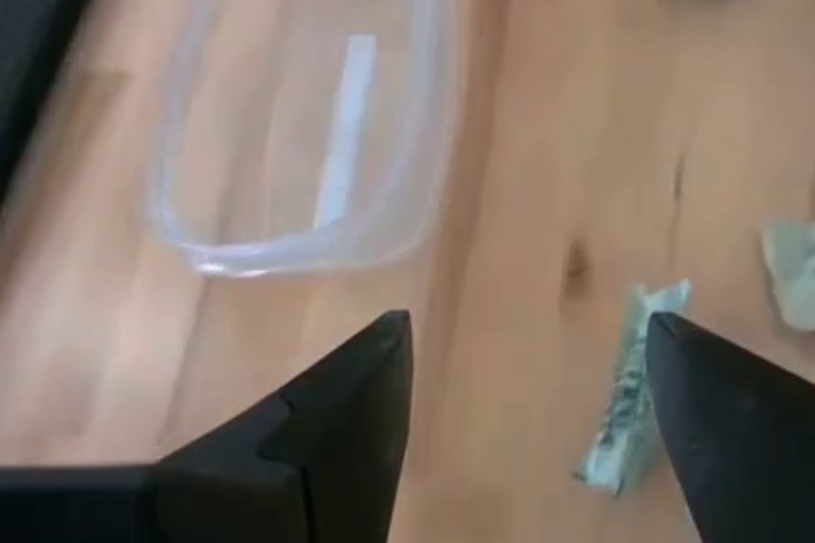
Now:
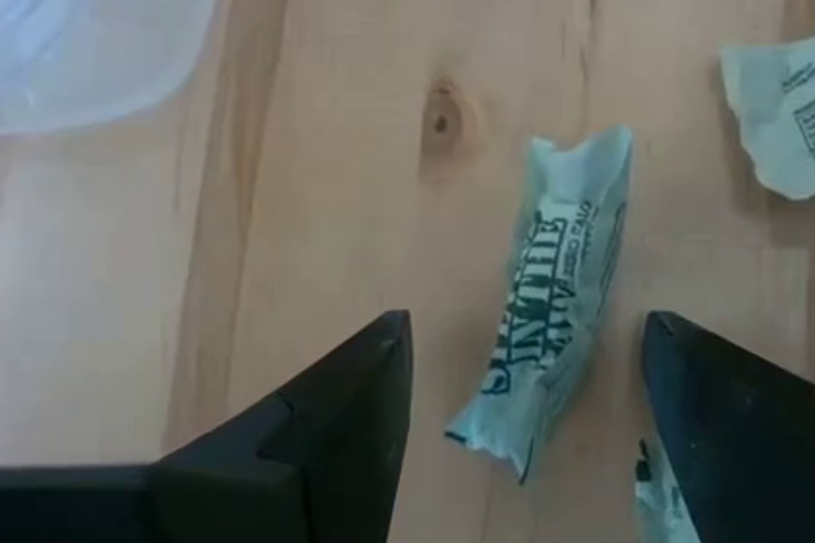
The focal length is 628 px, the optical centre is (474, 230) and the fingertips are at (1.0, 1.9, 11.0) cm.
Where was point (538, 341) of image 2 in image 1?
[631, 412]
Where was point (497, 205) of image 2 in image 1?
[607, 329]
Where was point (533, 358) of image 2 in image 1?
[628, 422]
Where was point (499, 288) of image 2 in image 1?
[607, 380]
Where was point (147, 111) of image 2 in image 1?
[398, 258]
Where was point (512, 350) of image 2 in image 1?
[614, 417]
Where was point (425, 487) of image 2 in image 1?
[555, 513]
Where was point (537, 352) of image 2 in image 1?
[631, 419]
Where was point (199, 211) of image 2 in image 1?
[423, 325]
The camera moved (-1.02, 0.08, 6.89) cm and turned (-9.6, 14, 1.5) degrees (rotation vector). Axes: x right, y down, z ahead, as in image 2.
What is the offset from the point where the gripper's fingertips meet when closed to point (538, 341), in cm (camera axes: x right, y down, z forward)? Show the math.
Same point in image 1: (631, 412)
Lens distortion: small
Without the rotation = (631, 412) rotated by (9.6, -14, -1.5) degrees = (475, 296)
Parallax in x = 475 - 538 = -63 px
Pixels from centre = 475 - 474 = 1 px
Depth = (focal length · move right - pixels from centre · move ahead) / parallax = (628 · (-1.02) - 1 · 6.89) / (-63) = (-640.56 - 6.89) / (-63) = -647.45 / (-63) = 10.3 cm
Right of the camera = (x - centre x) · depth / focal length = (538 - 474) · 10.3 / 628 = 1.0 cm
Down from the camera = (y - centre y) · depth / focal length = (341 - 230) · 10.3 / 628 = 1.8 cm
Offset = (right, down, depth) - fingertips = (1.0, 1.8, 10.3) - (1.0, 1.9, 11.0) = (0.0, -0.1, -0.7) cm
Between the fingers? yes
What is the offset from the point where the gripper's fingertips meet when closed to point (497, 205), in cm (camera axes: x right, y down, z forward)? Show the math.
Same point in image 1: (607, 329)
Lens distortion: small
Without the rotation = (607, 329) rotated by (9.6, -14, -1.5) degrees = (452, 220)
Parallax in x = 452 - 497 = -45 px
Pixels from centre = 452 - 474 = -22 px
Depth = (focal length · move right - pixels from centre · move ahead) / parallax = (628 · (-1.02) - (-22) · 6.89) / (-45) = (-640.56 - (-151.58)) / (-45) = -488.98 / (-45) = 10.9 cm
Right of the camera = (x - centre x) · depth / focal length = (497 - 474) · 10.9 / 628 = 0.4 cm
Down from the camera = (y - centre y) · depth / focal length = (205 - 230) · 10.9 / 628 = -0.4 cm
Offset = (right, down, depth) - fingertips = (0.4, -0.4, 10.9) - (1.0, 1.9, 11.0) = (-0.6, -2.3, -0.1) cm
Between the fingers? no
